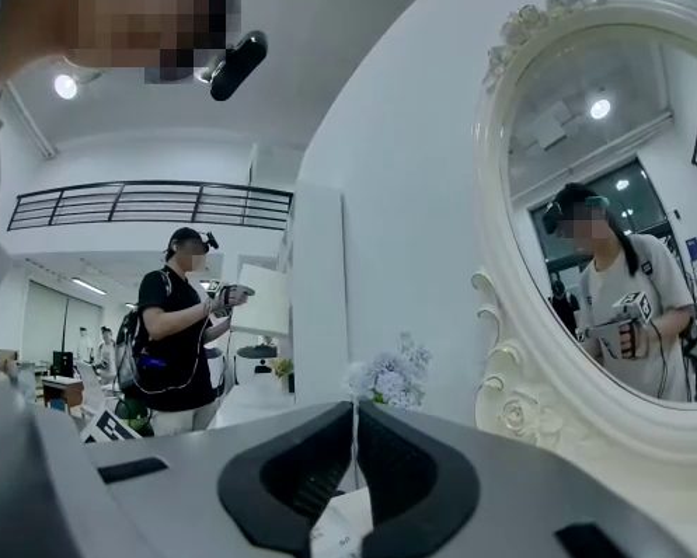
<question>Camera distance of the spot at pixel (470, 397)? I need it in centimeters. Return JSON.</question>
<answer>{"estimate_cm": 32}</answer>
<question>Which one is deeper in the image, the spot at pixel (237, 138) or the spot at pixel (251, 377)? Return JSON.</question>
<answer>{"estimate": "spot at pixel (237, 138)"}</answer>
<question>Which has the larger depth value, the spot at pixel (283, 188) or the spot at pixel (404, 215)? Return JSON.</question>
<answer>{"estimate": "spot at pixel (283, 188)"}</answer>
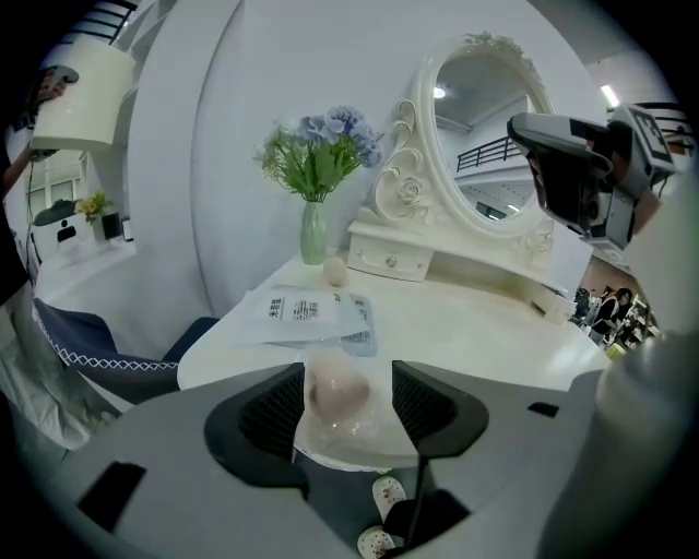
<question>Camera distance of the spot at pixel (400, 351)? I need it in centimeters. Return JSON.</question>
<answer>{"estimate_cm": 17}</answer>
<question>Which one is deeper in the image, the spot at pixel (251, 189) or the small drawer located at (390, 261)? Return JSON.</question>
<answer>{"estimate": "spot at pixel (251, 189)"}</answer>
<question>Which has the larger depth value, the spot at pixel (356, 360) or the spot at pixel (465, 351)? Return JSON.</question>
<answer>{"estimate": "spot at pixel (465, 351)"}</answer>
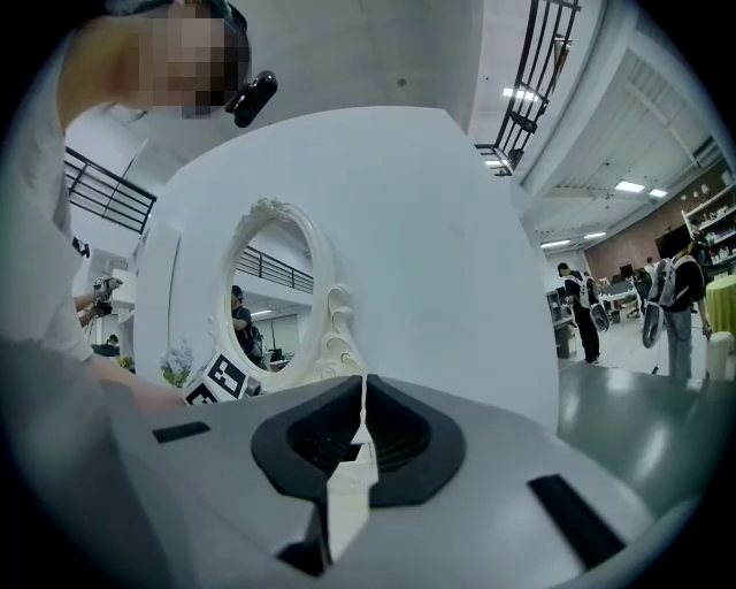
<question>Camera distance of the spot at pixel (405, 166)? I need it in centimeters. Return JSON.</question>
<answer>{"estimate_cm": 56}</answer>
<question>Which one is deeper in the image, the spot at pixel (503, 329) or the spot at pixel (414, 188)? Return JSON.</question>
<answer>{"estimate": "spot at pixel (414, 188)"}</answer>
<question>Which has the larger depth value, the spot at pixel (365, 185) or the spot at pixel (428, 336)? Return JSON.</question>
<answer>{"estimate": "spot at pixel (365, 185)"}</answer>
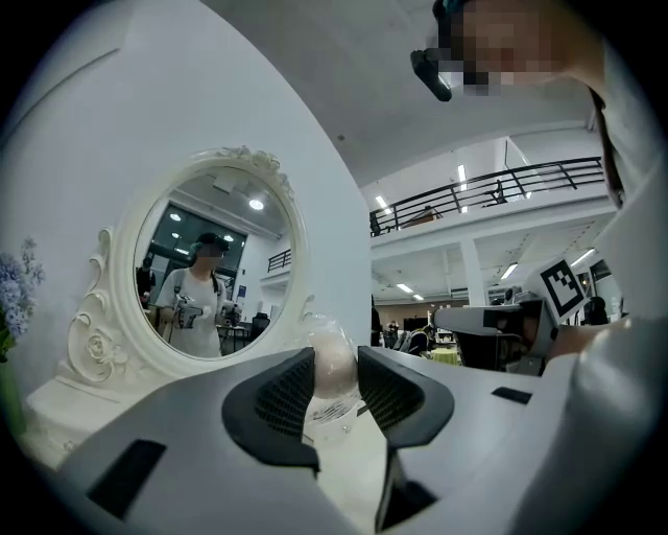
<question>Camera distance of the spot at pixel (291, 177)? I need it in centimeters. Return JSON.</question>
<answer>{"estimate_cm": 60}</answer>
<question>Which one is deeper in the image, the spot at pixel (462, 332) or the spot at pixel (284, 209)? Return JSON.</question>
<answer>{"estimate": "spot at pixel (284, 209)"}</answer>
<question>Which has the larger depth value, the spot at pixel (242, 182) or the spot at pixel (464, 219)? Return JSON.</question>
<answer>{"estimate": "spot at pixel (464, 219)"}</answer>
